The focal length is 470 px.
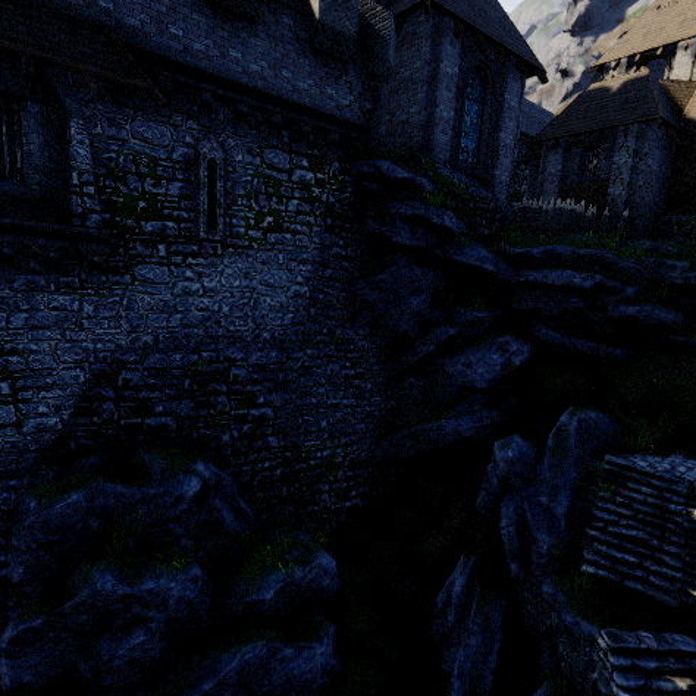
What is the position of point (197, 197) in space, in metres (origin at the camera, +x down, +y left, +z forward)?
(-4.12, 4.07, 13.83)

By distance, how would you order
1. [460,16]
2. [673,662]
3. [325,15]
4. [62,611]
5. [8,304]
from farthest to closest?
[460,16], [325,15], [8,304], [62,611], [673,662]

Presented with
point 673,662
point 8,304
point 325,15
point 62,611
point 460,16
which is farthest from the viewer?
point 460,16

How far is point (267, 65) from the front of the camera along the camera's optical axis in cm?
1404

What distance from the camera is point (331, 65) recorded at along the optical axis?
15.1 metres

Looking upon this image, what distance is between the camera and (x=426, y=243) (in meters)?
17.1

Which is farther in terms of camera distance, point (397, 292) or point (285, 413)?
point (397, 292)

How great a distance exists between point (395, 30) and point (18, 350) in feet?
52.5

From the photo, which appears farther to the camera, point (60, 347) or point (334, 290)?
point (334, 290)

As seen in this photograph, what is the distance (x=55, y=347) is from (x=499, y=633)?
45.4 feet

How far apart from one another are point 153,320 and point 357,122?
8957 millimetres

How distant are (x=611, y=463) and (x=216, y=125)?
1501 centimetres

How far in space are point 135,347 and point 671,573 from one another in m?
15.1

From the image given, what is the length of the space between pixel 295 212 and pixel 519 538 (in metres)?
12.1

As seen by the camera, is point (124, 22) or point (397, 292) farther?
point (397, 292)

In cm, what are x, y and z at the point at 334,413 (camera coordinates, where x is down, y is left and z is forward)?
(239, 42, 1688)

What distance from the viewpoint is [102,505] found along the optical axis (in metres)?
11.4

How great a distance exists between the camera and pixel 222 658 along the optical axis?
35.4 ft

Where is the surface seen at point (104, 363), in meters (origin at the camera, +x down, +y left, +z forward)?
(0.47, 6.37, 13.23)

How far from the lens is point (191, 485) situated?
1223cm

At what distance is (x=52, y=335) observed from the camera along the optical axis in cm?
1250

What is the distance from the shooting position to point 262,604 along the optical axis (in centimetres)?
1203

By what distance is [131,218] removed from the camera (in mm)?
13092
